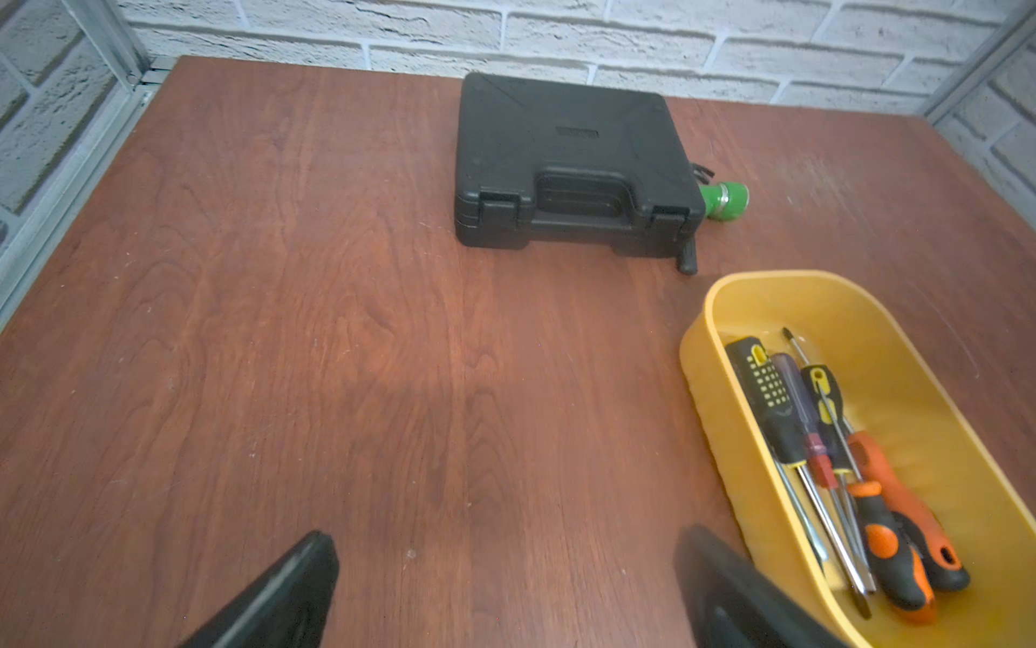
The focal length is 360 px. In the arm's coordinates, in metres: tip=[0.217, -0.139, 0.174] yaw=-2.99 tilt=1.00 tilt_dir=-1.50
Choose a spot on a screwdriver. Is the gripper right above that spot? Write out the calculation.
Screwdriver: pixel (761, 381)
Spot straight below the gripper: (479, 550)
Error right in the image ≈ 0.204 m
Error up in the image ≈ 0.101 m
Image right, in the arm's axes = (cos(yaw), sin(yaw)) = (cos(-2.99), sin(-2.99)) = (-0.989, -0.151)
Image up, in the arm's axes = (-sin(yaw), cos(yaw)) = (0.151, -0.989)
Move = error right * image right + error up * image up = 0.204 * (-0.989, -0.151) + 0.101 * (0.151, -0.989) = (-0.187, -0.131) m
New position = tip + move = (0.217, -0.139) + (-0.187, -0.131) = (0.030, -0.270) m
Distance to move = sqrt((-0.187)^2 + (-0.131)^2) = 0.228 m
Lined up (within 0.02 m)? 0.228 >= 0.02, so no
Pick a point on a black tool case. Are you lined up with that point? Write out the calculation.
Black tool case: pixel (573, 167)
Spot straight below the gripper: (479, 550)
Error right in the image ≈ 0.073 m
Error up in the image ≈ 0.286 m
Image right, in the arm's axes = (cos(yaw), sin(yaw)) = (cos(-2.99), sin(-2.99)) = (-0.989, -0.151)
Image up, in the arm's axes = (-sin(yaw), cos(yaw)) = (0.151, -0.989)
Move = error right * image right + error up * image up = 0.073 * (-0.989, -0.151) + 0.286 * (0.151, -0.989) = (-0.029, -0.294) m
New position = tip + move = (0.217, -0.139) + (-0.029, -0.294) = (0.188, -0.433) m
Distance to move = sqrt((-0.029)^2 + (-0.294)^2) = 0.295 m
Lined up (within 0.02 m)? 0.295 >= 0.02, so no
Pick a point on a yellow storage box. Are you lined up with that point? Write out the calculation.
Yellow storage box: pixel (901, 406)
Spot straight below the gripper: (479, 550)
Error right in the image ≈ 0.321 m
Error up in the image ≈ 0.090 m
Image right, in the arm's axes = (cos(yaw), sin(yaw)) = (cos(-2.99), sin(-2.99)) = (-0.989, -0.151)
Image up, in the arm's axes = (-sin(yaw), cos(yaw)) = (0.151, -0.989)
Move = error right * image right + error up * image up = 0.321 * (-0.989, -0.151) + 0.090 * (0.151, -0.989) = (-0.304, -0.137) m
New position = tip + move = (0.217, -0.139) + (-0.304, -0.137) = (-0.087, -0.276) m
Distance to move = sqrt((-0.304)^2 + (-0.137)^2) = 0.333 m
Lined up (within 0.02 m)? 0.333 >= 0.02, so no
